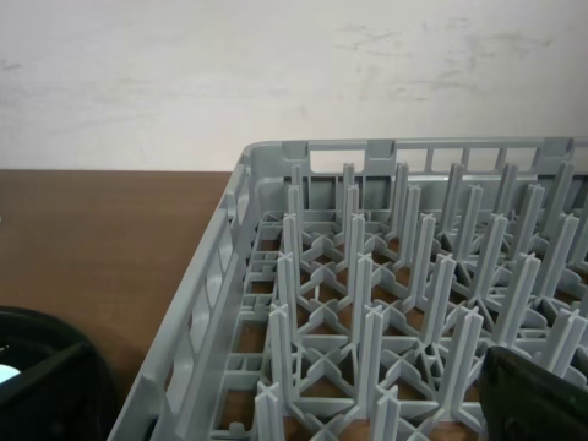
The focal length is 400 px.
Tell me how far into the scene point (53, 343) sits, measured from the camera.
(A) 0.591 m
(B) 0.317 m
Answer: B
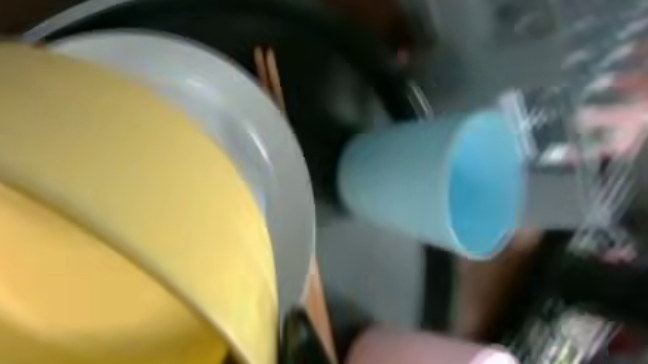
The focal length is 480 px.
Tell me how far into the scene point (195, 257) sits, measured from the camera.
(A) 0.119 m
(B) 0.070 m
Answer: B
